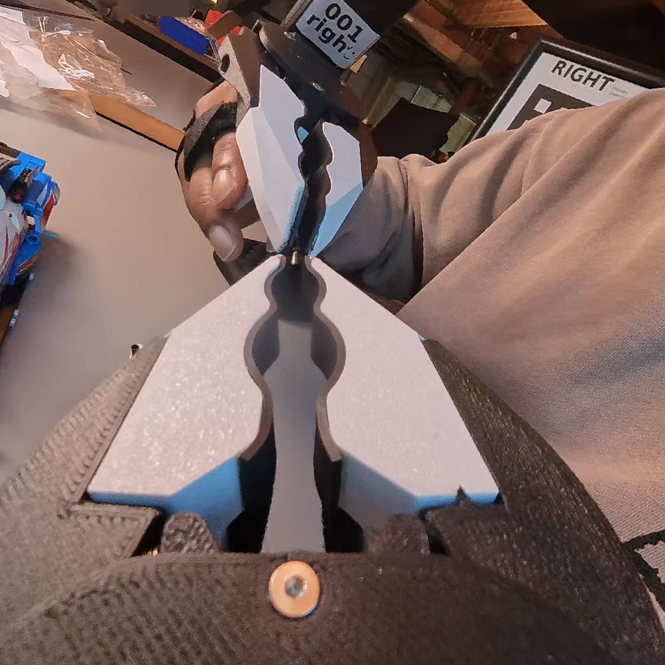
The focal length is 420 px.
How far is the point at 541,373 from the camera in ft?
0.865

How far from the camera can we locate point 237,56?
173 millimetres

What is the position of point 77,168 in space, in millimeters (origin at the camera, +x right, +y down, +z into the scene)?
(-272, -177, 414)

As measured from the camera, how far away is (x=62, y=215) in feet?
1.078

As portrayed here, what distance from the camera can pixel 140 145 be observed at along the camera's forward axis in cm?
58.3

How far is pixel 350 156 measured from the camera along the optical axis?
0.201 metres

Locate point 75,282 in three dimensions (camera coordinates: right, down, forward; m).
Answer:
(-0.178, -0.036, 0.275)

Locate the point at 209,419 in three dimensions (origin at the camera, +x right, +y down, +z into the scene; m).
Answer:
(-0.023, 0.015, 0.076)

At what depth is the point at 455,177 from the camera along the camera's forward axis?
0.422m

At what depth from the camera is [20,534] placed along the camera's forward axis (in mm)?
58

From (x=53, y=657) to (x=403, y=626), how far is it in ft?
0.124

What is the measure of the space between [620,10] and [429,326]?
506.3cm

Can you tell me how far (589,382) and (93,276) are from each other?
1.058 ft

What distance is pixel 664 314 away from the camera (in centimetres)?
23.0

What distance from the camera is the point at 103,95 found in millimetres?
516
